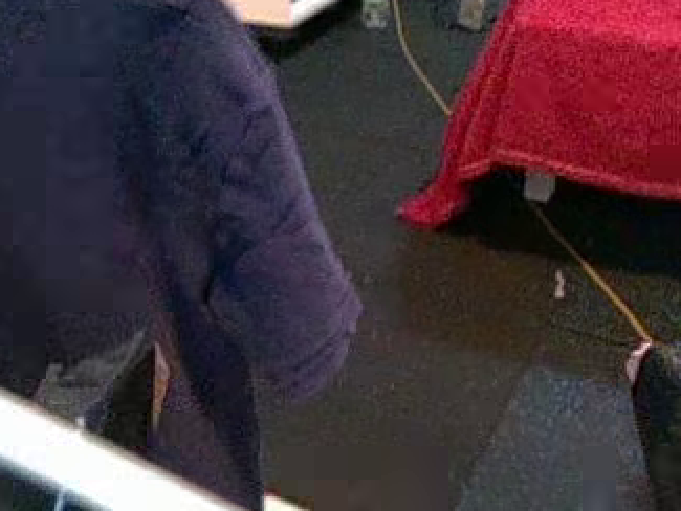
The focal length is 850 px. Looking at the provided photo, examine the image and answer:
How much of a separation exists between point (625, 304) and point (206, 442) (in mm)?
908

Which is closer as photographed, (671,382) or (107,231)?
(671,382)

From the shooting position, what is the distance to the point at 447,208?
55.57 inches

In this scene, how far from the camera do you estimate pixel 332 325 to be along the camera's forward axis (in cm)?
43.9

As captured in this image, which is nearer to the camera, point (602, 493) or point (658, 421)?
point (658, 421)

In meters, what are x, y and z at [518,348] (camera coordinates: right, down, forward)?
(0.250, 0.132, 1.197)

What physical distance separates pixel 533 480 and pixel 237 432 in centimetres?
62.8

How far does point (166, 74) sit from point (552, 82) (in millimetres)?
897

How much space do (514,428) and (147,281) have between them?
0.763m

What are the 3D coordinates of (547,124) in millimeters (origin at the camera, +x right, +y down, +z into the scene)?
(290, -183, 1194)

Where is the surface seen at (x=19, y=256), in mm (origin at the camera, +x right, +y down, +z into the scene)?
(-153, 1, 397)

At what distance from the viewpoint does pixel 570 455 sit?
1048 millimetres

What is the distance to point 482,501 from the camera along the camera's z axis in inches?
39.70

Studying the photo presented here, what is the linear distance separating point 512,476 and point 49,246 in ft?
2.536

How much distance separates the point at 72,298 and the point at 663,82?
0.940m

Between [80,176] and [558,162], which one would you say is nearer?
[80,176]

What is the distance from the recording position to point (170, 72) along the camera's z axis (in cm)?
38.5

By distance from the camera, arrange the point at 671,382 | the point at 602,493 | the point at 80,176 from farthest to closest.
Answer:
the point at 602,493, the point at 80,176, the point at 671,382

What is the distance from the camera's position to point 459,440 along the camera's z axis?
1080 millimetres

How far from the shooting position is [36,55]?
371 mm

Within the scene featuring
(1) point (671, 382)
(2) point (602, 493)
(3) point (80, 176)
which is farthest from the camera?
(2) point (602, 493)

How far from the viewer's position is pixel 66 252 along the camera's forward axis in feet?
1.324

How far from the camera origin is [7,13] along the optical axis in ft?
1.188
